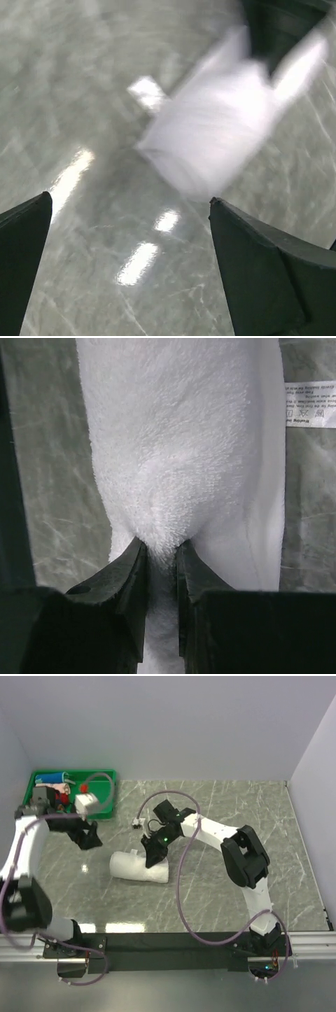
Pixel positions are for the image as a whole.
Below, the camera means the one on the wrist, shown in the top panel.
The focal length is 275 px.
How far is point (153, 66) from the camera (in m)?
0.325
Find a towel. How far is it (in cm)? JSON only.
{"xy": [212, 133], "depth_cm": 33.6}
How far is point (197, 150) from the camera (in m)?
0.334
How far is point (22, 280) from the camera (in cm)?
11.5
